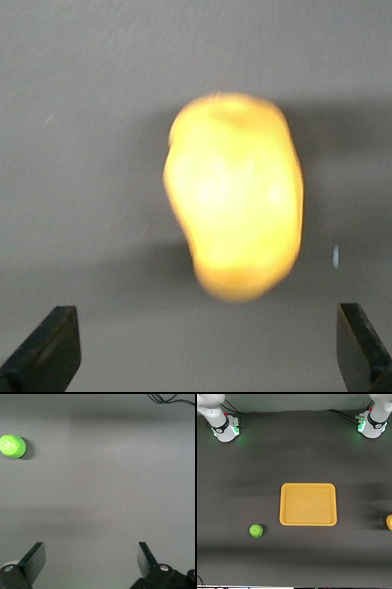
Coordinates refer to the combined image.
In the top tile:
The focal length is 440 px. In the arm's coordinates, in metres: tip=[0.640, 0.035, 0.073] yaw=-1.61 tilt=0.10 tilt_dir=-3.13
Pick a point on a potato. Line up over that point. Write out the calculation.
Potato: pixel (234, 194)
Where the gripper would land: (214, 285)
Offset right in the image ≈ 0.010 m
Offset up in the image ≈ 0.045 m
Image right, in the arm's axes = (cos(yaw), sin(yaw)) = (cos(-1.61), sin(-1.61)) = (-0.039, -0.999)
Image up, in the arm's axes = (-sin(yaw), cos(yaw)) = (0.999, -0.039)
Move = offset right × image right + offset up × image up = 0.010 × (-0.039, -0.999) + 0.045 × (0.999, -0.039) = (0.045, -0.012) m
Target = tip + move = (0.640, 0.035) + (0.045, -0.012) = (0.685, 0.023) m
Length of the move = √(0.045² + (-0.012)²) = 0.047 m
Already lined up (within 0.02 m)? 0.047 ≥ 0.02, so no
